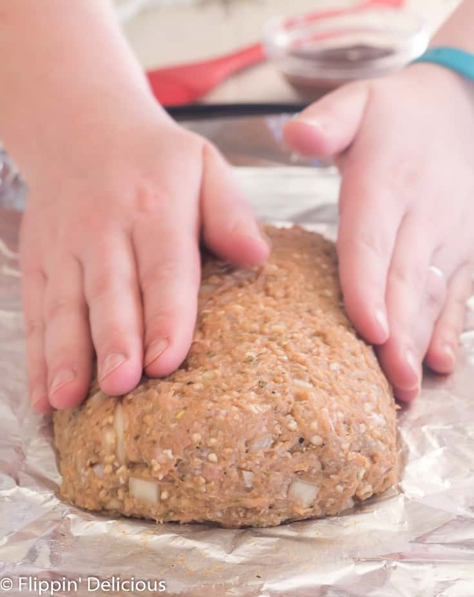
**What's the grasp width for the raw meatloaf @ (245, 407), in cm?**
11.8 centimetres

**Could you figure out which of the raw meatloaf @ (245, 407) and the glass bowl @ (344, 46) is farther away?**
The more distant is the glass bowl.

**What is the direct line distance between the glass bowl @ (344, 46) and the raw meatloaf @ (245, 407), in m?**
approx 0.378 metres

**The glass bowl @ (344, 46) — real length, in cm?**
Looks like 10.2 centimetres.

